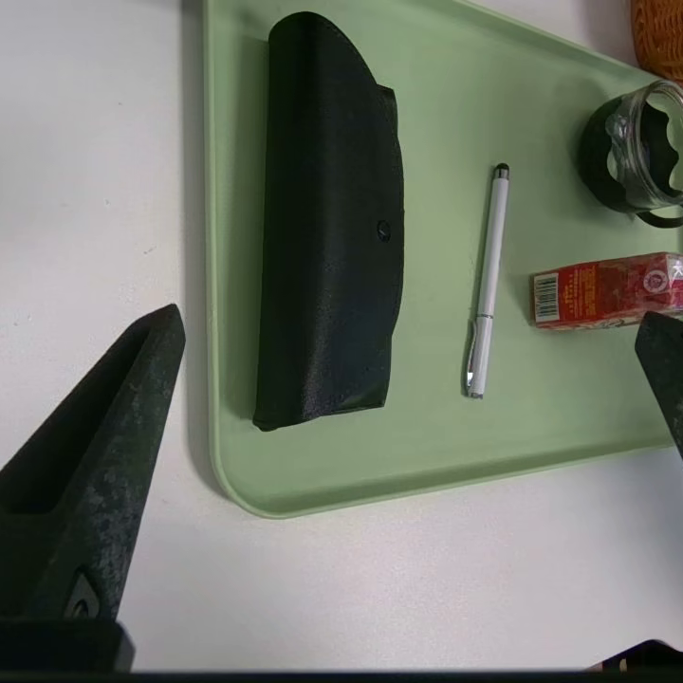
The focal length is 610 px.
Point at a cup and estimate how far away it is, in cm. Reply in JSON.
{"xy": [641, 155], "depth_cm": 36.7}
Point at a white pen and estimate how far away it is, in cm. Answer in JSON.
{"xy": [486, 306], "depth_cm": 34.8}
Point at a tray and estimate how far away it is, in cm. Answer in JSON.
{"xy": [502, 88], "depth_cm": 36.9}
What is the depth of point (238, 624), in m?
0.272
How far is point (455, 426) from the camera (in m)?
0.341
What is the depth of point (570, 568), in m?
0.393
